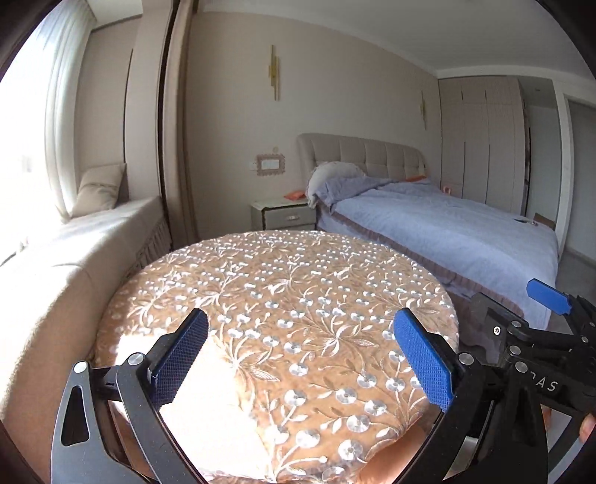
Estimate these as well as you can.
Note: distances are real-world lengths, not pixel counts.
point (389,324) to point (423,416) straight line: 17.2 centimeters
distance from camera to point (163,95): 104.9 centimeters
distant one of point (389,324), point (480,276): point (480,276)
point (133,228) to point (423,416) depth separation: 50.2 centimeters
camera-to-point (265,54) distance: 156.3 centimeters
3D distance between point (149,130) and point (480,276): 200.9 centimeters
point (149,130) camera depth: 112.9 centimeters
